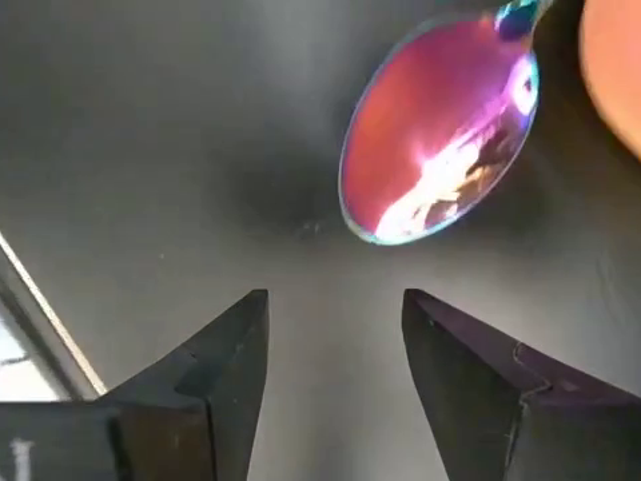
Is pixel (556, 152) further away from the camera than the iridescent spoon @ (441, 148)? yes
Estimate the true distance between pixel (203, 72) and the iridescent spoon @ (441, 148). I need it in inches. 3.1
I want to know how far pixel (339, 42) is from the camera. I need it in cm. 12.3
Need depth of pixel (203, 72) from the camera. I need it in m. 0.130
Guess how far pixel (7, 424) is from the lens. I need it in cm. 3.3
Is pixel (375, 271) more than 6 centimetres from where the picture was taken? yes
